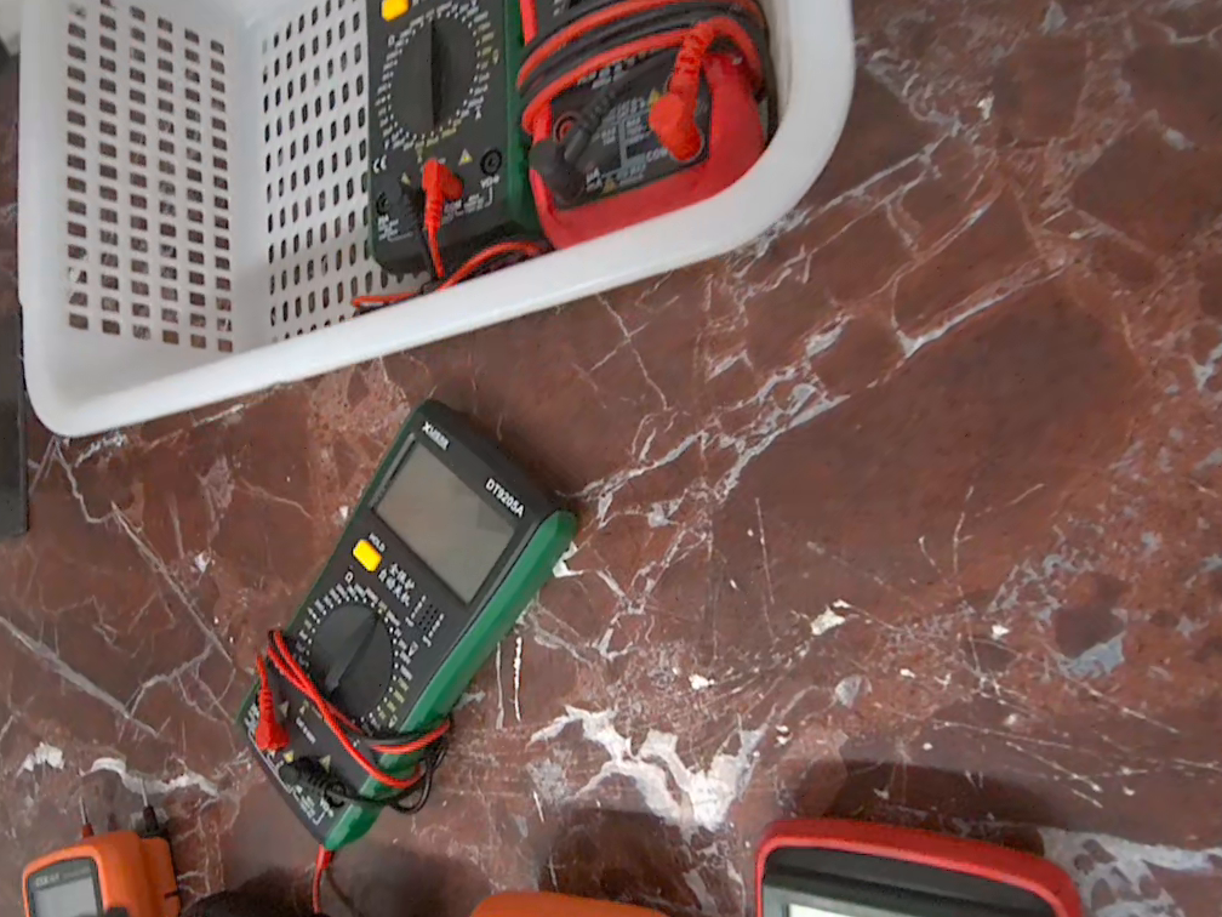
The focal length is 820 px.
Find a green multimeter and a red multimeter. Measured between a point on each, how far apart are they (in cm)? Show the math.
Green multimeter: at (451, 544), depth ~ 33.4 cm
Red multimeter: at (645, 73), depth ~ 25.2 cm
Gap across the image ~ 15.6 cm
Depth gap = 33.4 - 25.2 = 8.2 cm
Total distance = sqrt(gap across the image**2 + depth gap**2) = sqrt(15.6**2 + 8.2**2) = 17.6 cm
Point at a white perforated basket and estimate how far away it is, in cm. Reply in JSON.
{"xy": [193, 43], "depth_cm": 43.2}
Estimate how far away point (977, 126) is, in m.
0.268
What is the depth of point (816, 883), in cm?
24.9
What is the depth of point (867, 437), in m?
0.280
